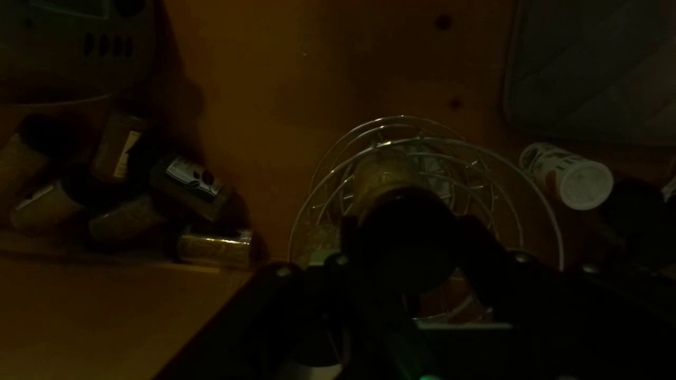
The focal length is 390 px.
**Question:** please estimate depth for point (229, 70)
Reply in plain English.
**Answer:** Looking through the camera, point (229, 70) is about 0.381 meters away.

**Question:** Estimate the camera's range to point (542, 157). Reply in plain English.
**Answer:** Point (542, 157) appears at a camera distance of 0.353 meters.

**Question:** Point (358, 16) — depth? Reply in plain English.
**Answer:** Point (358, 16) sits 0.361 meters from the camera.

